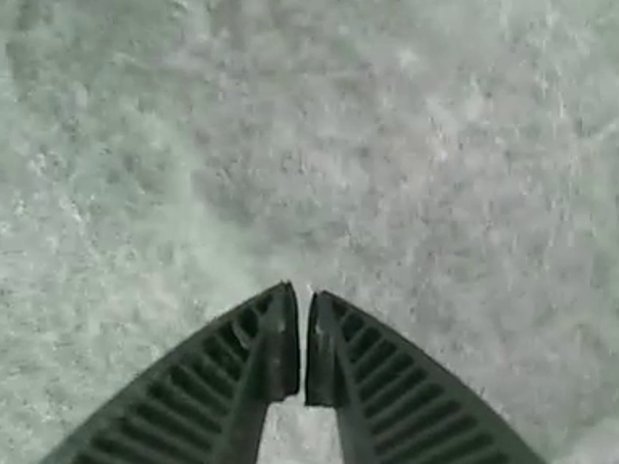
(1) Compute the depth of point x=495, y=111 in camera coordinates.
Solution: Measured from the camera, point x=495, y=111 is 19.9cm away.
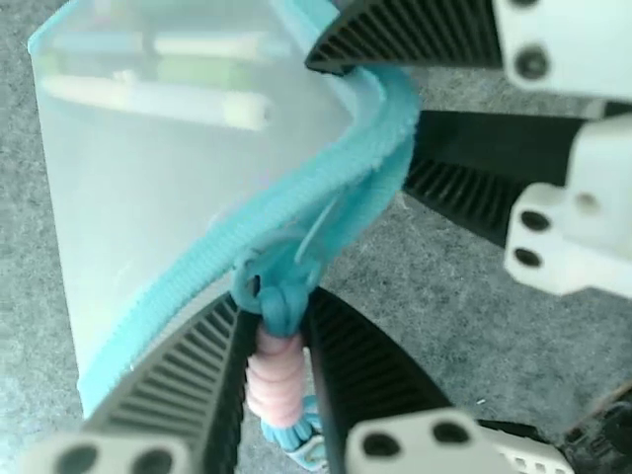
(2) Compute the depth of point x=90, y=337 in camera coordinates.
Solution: Measured from the camera, point x=90, y=337 is 27.8cm away.
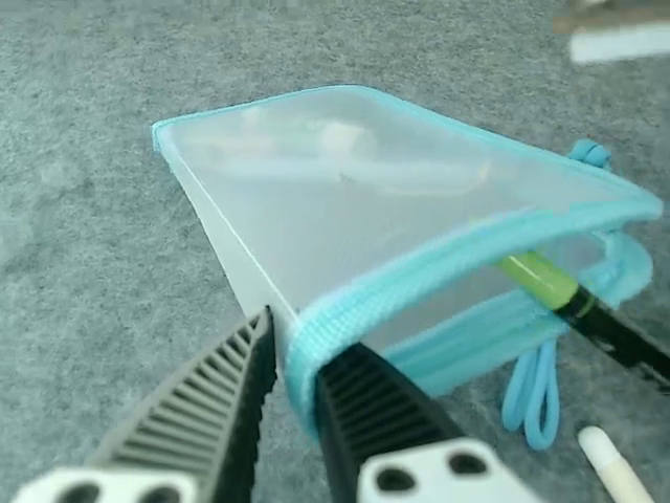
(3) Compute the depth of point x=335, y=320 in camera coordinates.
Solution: Measured from the camera, point x=335, y=320 is 10.3cm away.
